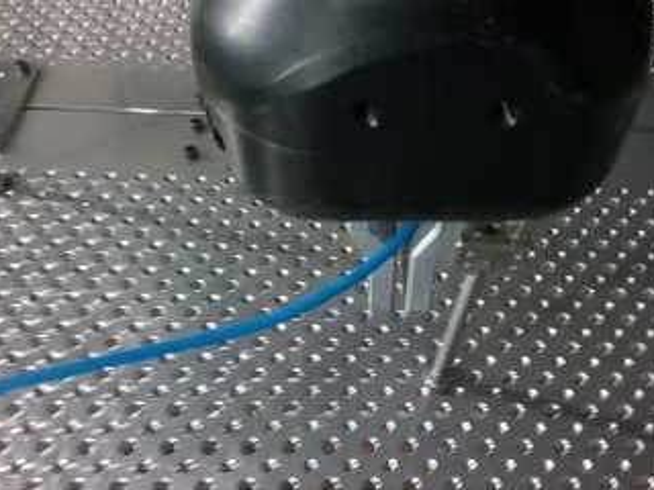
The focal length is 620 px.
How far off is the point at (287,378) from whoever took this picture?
about 13 in

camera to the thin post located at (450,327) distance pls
about 12 in

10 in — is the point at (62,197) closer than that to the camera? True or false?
false

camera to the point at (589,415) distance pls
about 13 in

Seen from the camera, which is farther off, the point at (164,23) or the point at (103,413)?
the point at (164,23)

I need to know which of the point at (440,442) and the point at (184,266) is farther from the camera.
the point at (184,266)

